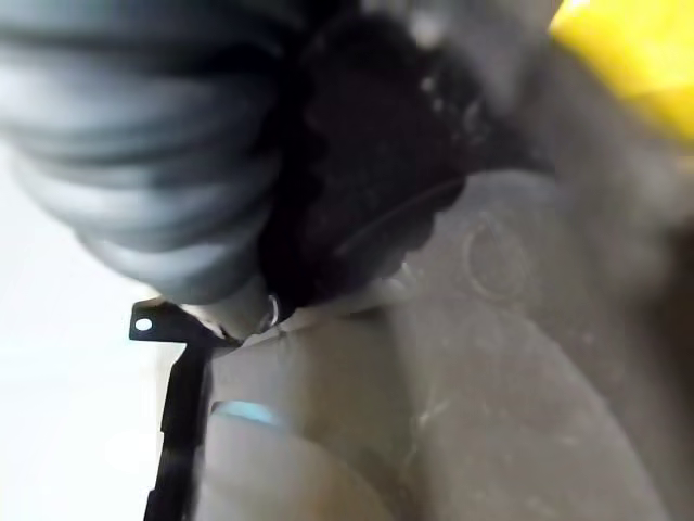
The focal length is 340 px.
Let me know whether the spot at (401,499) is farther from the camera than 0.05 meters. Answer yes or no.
Yes.

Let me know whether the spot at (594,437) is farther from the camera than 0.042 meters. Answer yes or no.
Yes.

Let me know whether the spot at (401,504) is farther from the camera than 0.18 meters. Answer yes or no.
No.

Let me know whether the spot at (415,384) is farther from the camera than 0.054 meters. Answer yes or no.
Yes.

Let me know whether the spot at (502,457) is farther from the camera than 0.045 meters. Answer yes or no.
Yes.

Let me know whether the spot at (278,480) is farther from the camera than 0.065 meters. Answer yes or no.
Yes.

